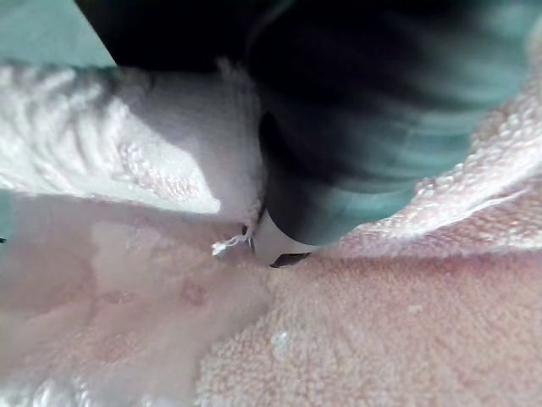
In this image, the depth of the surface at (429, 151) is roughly 0.061 meters.
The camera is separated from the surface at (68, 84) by 0.080 meters.
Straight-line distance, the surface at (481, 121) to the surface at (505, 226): 0.044 meters.
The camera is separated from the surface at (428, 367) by 0.090 meters.
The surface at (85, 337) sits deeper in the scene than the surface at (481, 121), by 0.068 meters.
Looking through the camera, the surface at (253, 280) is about 0.113 meters away.
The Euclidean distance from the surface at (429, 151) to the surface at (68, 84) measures 0.106 meters.
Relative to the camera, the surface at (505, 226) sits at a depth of 0.088 meters.
